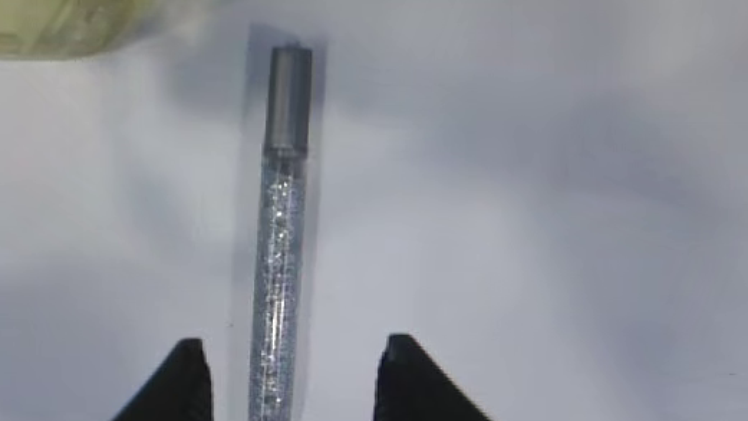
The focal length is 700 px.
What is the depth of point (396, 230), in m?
0.223
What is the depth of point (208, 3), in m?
0.217
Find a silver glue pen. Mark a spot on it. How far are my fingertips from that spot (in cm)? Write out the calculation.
Where the fingertips would meet: pixel (289, 356), depth ≈ 12.1 cm
Silver glue pen: pixel (282, 217), depth ≈ 21.4 cm
Forward = object depth - fingertip depth = 21.4 - 12.1 = 9.3 cm
Right of the fingertips ≈ -0.3 cm
Down from the fingertips ≈ -2.3 cm
Distance = sqrt(forward^2 + right^2 + down^2) = sqrt(9.3^2 + (-0.3)^2 + (-2.3)^2) = 9.6 cm
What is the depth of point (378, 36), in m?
0.213
